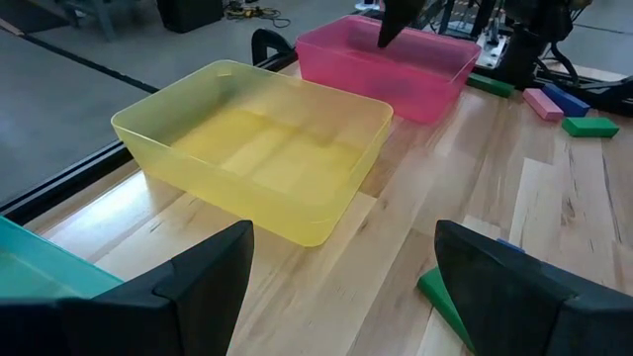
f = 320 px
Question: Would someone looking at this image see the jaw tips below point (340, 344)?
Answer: no

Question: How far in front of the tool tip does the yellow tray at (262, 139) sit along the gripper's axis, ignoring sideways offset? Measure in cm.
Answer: 31.4

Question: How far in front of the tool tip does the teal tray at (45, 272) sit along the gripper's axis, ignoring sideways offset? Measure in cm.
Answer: 12.7

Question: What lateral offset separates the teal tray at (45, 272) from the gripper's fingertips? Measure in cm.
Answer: left: 24.1

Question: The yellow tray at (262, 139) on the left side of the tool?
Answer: yes

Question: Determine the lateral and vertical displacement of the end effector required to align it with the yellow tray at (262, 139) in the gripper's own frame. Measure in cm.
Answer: left: 8.4 and down: 3.7

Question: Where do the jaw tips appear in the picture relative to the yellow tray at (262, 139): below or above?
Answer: below

